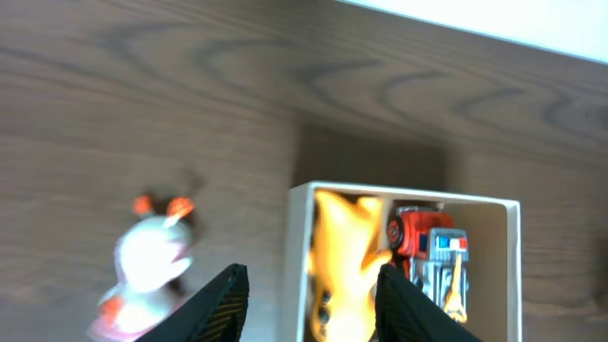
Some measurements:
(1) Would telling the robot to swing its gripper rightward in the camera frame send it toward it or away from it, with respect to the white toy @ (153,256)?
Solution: away from it
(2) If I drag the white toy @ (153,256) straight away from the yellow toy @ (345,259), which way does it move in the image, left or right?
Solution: left
